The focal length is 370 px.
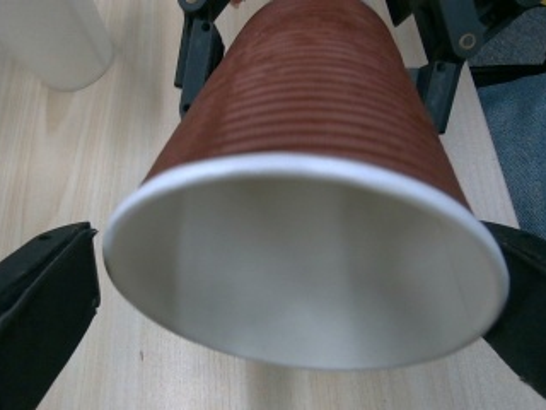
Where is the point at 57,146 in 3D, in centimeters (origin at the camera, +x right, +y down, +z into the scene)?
(-13.3, -3.6, 21.9)

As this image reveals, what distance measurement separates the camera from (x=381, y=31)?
0.342ft

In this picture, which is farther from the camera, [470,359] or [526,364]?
[470,359]

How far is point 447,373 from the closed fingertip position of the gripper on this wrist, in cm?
11.5

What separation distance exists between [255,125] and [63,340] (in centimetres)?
5.6

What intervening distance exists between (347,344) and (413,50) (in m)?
0.19

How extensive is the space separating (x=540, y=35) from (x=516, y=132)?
856 millimetres

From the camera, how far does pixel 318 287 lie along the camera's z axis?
0.11m

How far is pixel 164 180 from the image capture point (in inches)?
2.38

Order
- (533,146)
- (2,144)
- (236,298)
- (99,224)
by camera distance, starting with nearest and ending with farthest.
(236,298), (99,224), (2,144), (533,146)

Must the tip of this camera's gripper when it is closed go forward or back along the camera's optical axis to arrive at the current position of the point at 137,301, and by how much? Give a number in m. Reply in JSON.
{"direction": "back", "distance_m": 0.027}

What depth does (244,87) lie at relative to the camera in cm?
7.4

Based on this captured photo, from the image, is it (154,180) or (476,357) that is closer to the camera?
(154,180)

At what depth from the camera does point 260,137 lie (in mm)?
61

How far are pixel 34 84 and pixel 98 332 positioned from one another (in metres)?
0.17

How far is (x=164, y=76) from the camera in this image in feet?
0.77

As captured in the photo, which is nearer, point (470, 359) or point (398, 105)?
point (398, 105)

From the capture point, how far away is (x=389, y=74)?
0.09 meters

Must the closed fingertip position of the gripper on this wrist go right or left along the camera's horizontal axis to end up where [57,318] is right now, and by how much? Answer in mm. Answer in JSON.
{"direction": "left", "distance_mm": 43}

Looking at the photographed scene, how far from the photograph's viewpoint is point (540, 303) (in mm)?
68

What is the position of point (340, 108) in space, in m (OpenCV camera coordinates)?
(0.012, -0.017, 0.067)

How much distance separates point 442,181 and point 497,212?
0.15 metres

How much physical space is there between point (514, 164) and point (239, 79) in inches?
10.06

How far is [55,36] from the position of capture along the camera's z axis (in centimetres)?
19.1

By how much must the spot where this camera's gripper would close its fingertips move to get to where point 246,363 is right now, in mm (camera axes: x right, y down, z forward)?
(-14, 67, 59)

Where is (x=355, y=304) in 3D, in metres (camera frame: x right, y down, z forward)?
(0.024, 0.029, 0.108)

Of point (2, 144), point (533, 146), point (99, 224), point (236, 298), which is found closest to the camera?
point (236, 298)
